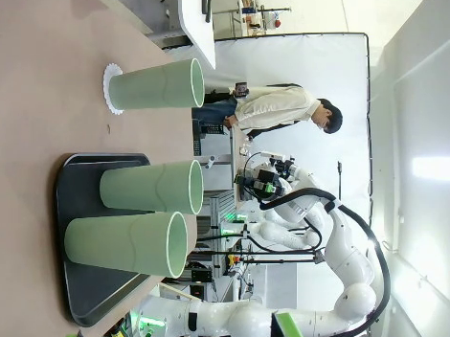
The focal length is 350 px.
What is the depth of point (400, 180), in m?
3.908
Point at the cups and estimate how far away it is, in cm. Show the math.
Location: (155, 85)
Edges: (152, 67), (155, 108)
Apparent size = sqrt((155 - 152)**2 + (108 - 67)**2) = 41 px
Physical size ~ 7.3 cm
Distance = focal length * physical size / apparent size = 350 * 7.3 / 41 = 62.3 cm
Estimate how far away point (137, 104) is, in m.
0.620
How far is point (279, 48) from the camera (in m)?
3.203
